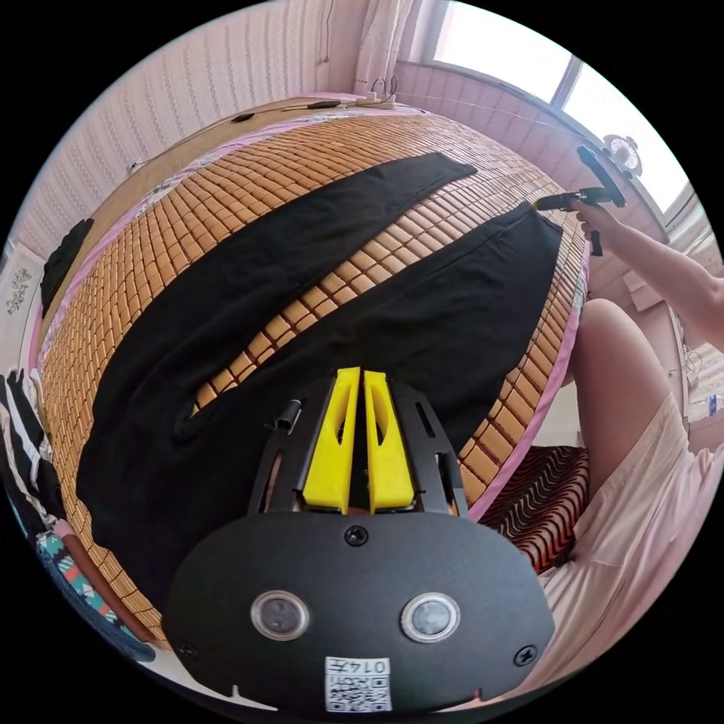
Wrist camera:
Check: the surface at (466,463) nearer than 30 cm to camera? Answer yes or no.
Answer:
Yes
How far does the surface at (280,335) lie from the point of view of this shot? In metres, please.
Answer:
~0.218 m
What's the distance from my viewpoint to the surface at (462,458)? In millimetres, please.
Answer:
~198 mm
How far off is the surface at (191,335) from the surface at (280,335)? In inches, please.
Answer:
~4.1 in
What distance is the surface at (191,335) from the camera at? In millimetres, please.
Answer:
~189 mm
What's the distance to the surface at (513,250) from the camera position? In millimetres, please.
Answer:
~281 mm
